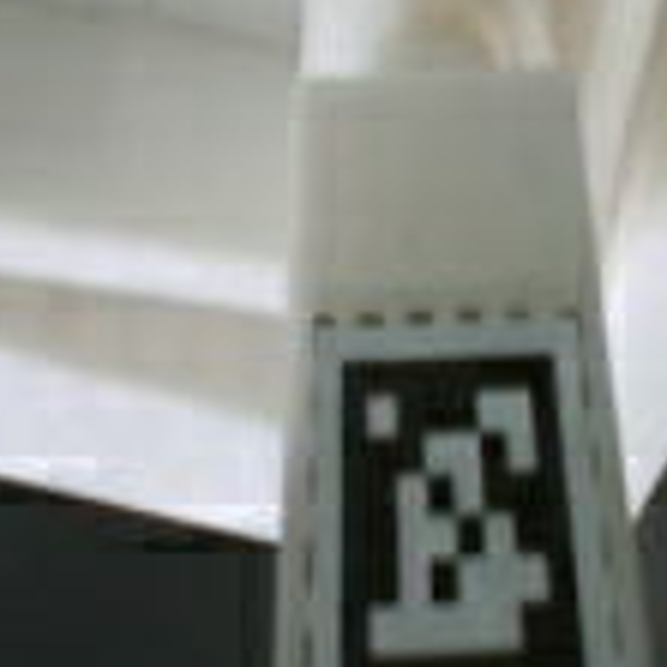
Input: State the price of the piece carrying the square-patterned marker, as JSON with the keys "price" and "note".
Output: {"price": null, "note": "The price can't be told from the photo."}
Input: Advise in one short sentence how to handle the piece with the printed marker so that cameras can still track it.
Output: Grip it by its plain surfaces and keep the printed marker uncovered.
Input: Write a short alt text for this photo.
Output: Blurry close-up of a white block-like piece with a black-and-white marker
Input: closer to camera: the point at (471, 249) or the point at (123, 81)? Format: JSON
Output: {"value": "point at (471, 249)"}
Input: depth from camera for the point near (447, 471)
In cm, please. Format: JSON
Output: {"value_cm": 7.6}
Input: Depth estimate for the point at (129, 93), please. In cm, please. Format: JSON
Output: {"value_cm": 14.5}
